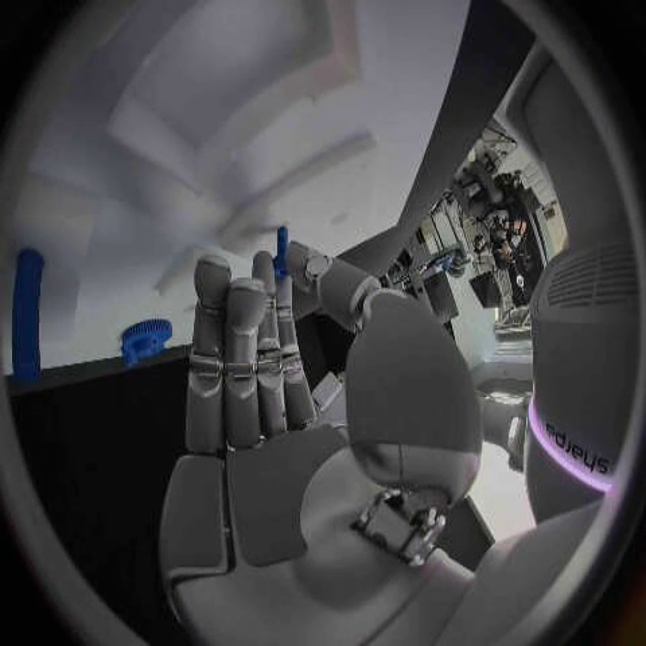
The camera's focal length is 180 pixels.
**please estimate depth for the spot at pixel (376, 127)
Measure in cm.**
Maybe 7.3 cm.

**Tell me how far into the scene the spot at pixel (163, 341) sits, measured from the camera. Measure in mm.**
It's 161 mm away.

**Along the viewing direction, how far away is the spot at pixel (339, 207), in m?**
Depth: 0.135 m.

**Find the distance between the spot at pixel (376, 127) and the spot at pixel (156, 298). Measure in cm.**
I get 18.7 cm.

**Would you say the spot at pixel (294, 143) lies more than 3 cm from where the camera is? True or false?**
True

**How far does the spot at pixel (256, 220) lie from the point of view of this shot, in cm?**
Looks like 10.5 cm.

